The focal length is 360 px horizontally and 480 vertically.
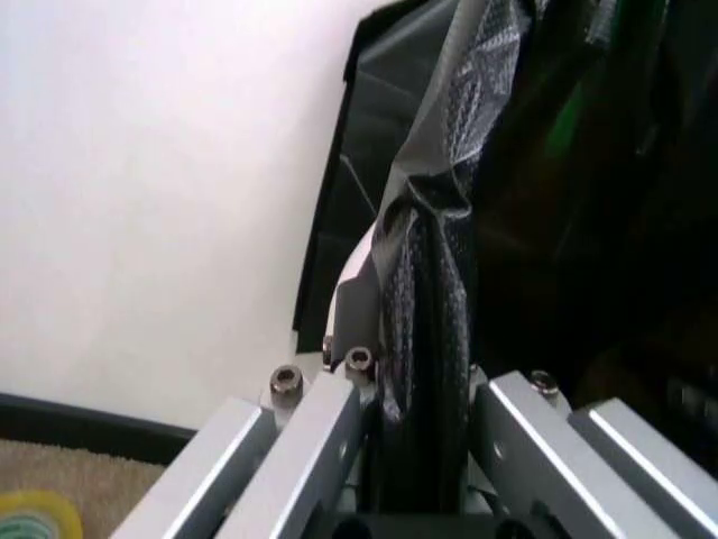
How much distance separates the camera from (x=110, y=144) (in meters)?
0.351

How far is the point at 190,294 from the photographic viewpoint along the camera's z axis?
0.416 m

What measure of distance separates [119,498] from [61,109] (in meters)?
0.332

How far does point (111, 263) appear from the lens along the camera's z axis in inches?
15.30

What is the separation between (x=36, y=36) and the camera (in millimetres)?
314

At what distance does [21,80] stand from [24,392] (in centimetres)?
26.9

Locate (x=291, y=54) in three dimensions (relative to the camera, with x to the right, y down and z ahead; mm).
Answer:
(-63, -157, 352)

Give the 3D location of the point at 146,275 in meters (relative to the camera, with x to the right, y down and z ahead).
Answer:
(-0.230, 0.003, 0.400)

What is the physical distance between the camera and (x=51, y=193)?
0.356m

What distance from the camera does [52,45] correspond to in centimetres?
31.8

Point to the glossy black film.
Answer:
(422, 292)

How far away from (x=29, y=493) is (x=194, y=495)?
1.489 feet

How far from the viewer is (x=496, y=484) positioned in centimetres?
8.6

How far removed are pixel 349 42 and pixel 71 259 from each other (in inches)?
13.15

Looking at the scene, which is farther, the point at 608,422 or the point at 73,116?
the point at 73,116

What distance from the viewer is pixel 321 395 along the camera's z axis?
8.3 centimetres

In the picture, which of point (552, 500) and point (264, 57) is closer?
point (552, 500)
